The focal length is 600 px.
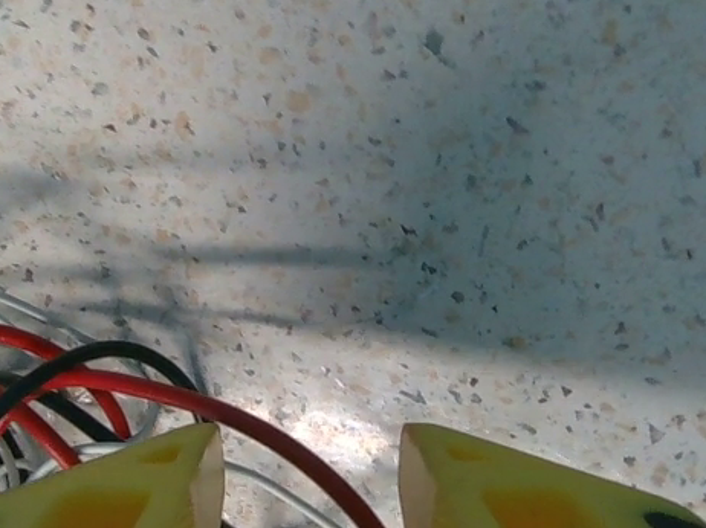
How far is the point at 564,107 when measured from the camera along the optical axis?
0.11 metres

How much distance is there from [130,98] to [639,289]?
104 millimetres

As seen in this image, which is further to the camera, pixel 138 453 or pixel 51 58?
pixel 51 58

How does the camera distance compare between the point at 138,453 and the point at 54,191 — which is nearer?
the point at 138,453

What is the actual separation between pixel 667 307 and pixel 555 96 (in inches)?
1.68

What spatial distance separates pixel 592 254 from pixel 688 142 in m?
0.02

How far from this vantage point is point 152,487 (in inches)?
2.79

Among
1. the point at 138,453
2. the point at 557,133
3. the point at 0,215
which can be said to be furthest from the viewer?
the point at 0,215

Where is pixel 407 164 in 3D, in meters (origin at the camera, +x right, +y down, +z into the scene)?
(0.010, -0.019, 0.112)

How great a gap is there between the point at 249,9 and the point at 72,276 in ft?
0.23

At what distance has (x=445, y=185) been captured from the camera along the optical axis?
0.369 feet

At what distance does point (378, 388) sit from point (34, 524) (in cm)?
7.3

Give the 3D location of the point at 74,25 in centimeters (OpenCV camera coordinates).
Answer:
(-5.7, -4.9, 11.5)

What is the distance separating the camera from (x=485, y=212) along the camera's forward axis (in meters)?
0.11

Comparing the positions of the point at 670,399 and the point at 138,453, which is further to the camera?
the point at 670,399

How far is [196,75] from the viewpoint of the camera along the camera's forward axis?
4.49 inches

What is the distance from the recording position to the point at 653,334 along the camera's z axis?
0.11 m

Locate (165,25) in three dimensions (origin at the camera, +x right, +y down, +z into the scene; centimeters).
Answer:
(-3.7, -4.7, 11.2)

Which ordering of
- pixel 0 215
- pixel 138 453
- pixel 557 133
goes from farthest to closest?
pixel 0 215 → pixel 557 133 → pixel 138 453

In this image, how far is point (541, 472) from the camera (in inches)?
3.02

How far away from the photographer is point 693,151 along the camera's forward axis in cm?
10.5

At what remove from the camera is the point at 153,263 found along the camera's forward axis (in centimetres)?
12.5

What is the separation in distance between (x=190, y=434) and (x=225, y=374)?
0.04 m
